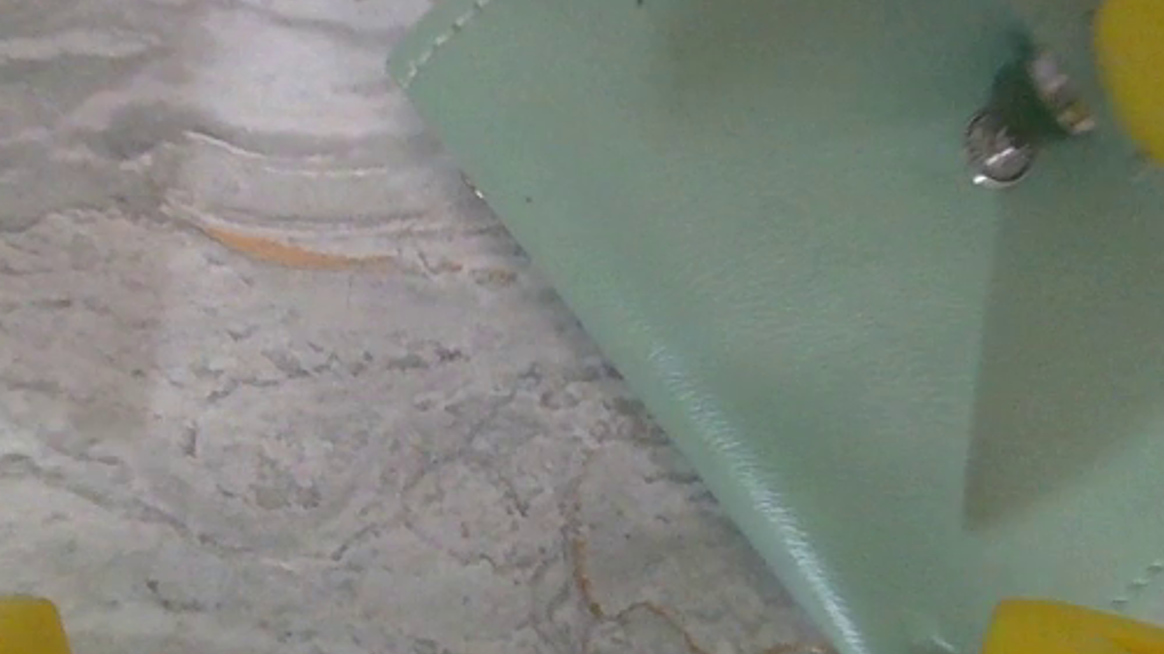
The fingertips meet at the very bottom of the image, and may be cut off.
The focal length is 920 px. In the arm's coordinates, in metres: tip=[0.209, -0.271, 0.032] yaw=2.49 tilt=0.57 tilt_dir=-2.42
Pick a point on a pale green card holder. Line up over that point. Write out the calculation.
Pale green card holder: pixel (955, 399)
Going straight down, the gripper lands at: (503, 613)
Error right in the picture ≈ 0.046 m
Error up in the picture ≈ 0.026 m
Picture right, in the arm's axes = (cos(yaw), sin(yaw)) = (cos(2.49), sin(2.49)) = (-0.795, 0.606)
Picture up, in the arm's axes = (-sin(yaw), cos(yaw)) = (-0.606, -0.795)
Move = error right · picture right + error up · picture up = 0.046 · (-0.795, 0.606) + 0.026 · (-0.606, -0.795) = (-0.052, 0.007) m
Target = tip + move = (0.209, -0.271) + (-0.052, 0.007) = (0.157, -0.264) m
Length of the move = √((-0.052)² + 0.007²) = 0.052 m
Lined up already (within 0.02 m)? 0.052 ≥ 0.02, so no
